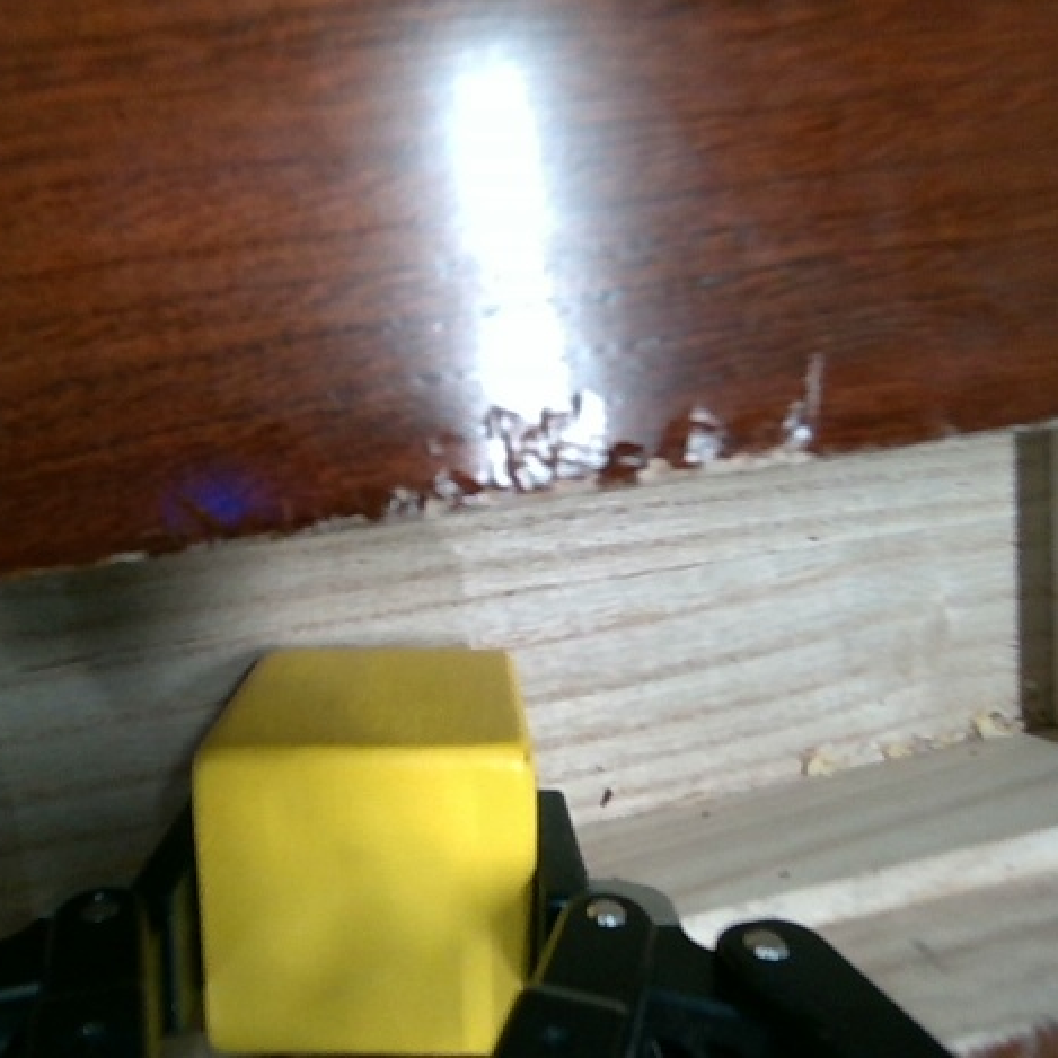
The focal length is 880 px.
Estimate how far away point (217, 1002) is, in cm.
12.9
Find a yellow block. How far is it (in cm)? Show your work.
Pixel: (362, 774)
Opposite edges: (197, 852), (535, 852)
Span in pixels = 535 - 197 = 338 px
True span ≈ 4.9 cm
Distance = focal length · true span / span in pixels = 880 · 4.9 / 338 = 12.8 cm
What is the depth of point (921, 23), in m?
0.097
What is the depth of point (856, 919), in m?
0.162
